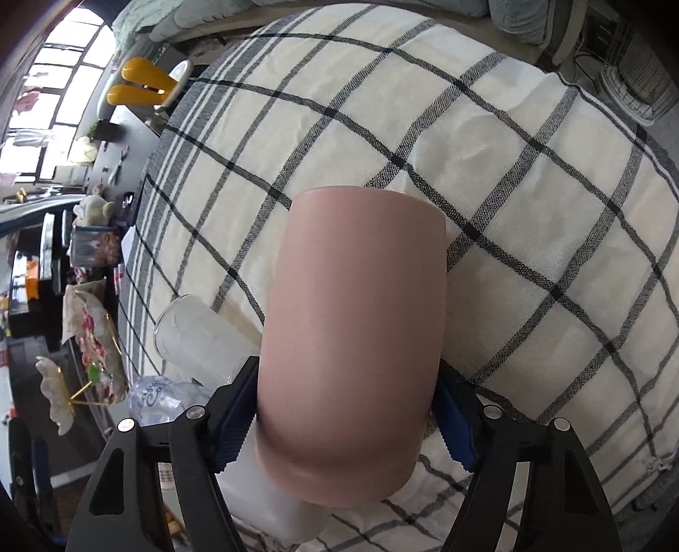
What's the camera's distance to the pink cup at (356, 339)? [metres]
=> 0.07
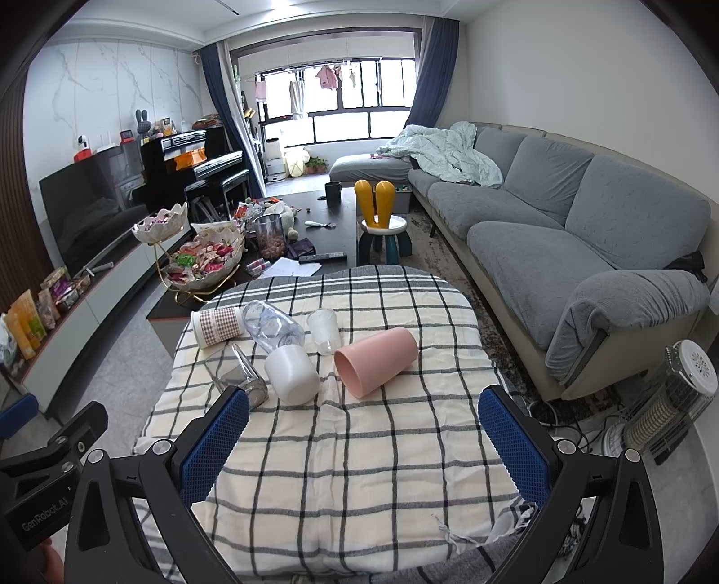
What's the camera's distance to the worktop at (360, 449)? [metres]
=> 0.32
